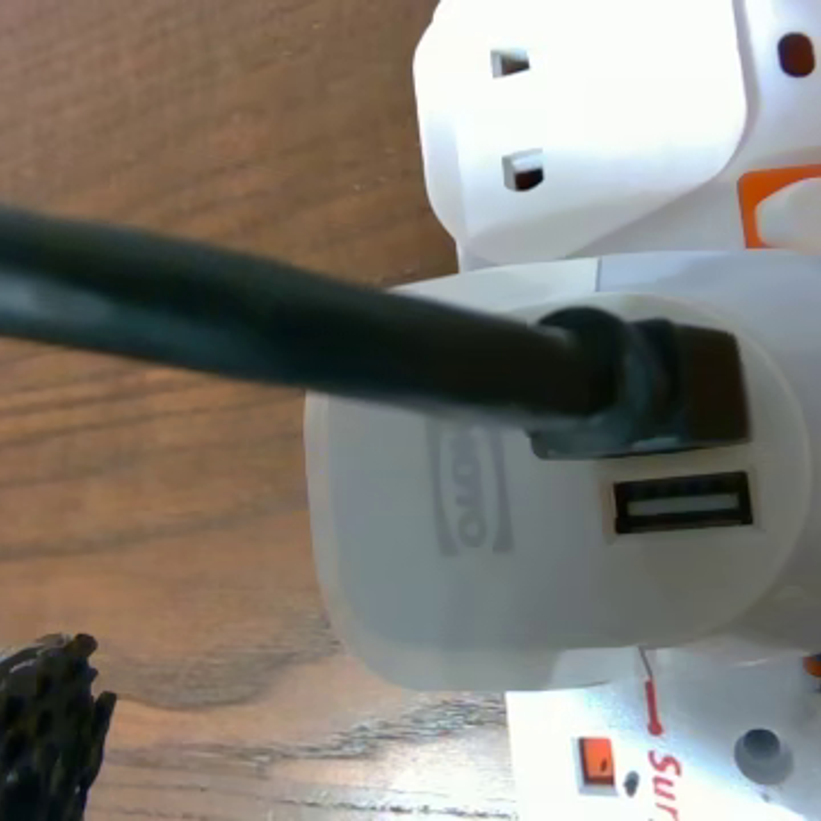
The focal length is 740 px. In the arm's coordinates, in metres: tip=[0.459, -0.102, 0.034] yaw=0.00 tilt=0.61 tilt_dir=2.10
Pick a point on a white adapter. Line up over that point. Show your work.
White adapter: at (516, 566)
Going straight down, the gripper lands at: (429, 678)
Offset right in the image ≈ 0.014 m
Offset up in the image ≈ 0.017 m
Image right, in the arm's axes = (cos(yaw), sin(yaw)) = (cos(0.00), sin(0.00)) = (1.000, 0.000)
Image up, in the arm's axes = (-sin(yaw), cos(yaw)) = (0.000, 1.000)
Move = offset right × image right + offset up × image up = 0.014 × (1.000, 0.000) + 0.017 × (0.000, 1.000) = (0.014, 0.017) m
New position = tip + move = (0.459, -0.102) + (0.014, 0.017) = (0.473, -0.085) m
Distance to move = √(0.014² + 0.017²) = 0.022 m
Already lined up (within 0.02 m)? 0.022 ≥ 0.02, so no
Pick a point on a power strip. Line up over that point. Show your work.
Power strip: at (689, 742)
Going straight down, the gripper lands at: (429, 678)
Offset right in the image ≈ 0.031 m
Offset up in the image ≈ -0.011 m
Image right, in the arm's axes = (cos(yaw), sin(yaw)) = (cos(0.00), sin(0.00)) = (1.000, 0.000)
Image up, in the arm's axes = (-sin(yaw), cos(yaw)) = (0.000, 1.000)
Move = offset right × image right + offset up × image up = 0.031 × (1.000, 0.000) + (-0.011) × (0.000, 1.000) = (0.031, -0.011) m
New position = tip + move = (0.459, -0.102) + (0.031, -0.011) = (0.490, -0.113) m
Distance to move = √(0.031² + (-0.011)²) = 0.033 m
Already lined up (within 0.02 m)? 0.033 ≥ 0.02, so no
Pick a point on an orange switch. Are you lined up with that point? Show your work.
Orange switch: at (598, 756)
Going straight down, the gripper lands at: (429, 678)
Offset right in the image ≈ 0.018 m
Offset up in the image ≈ -0.015 m
Image right, in the arm's axes = (cos(yaw), sin(yaw)) = (cos(0.00), sin(0.00)) = (1.000, 0.000)
Image up, in the arm's axes = (-sin(yaw), cos(yaw)) = (0.000, 1.000)
Move = offset right × image right + offset up × image up = 0.018 × (1.000, 0.000) + (-0.015) × (0.000, 1.000) = (0.018, -0.015) m
New position = tip + move = (0.459, -0.102) + (0.018, -0.015) = (0.477, -0.117) m
Distance to move = √(0.018² + (-0.015)²) = 0.023 m
Lined up (within 0.02 m)? 0.023 ≥ 0.02, so no
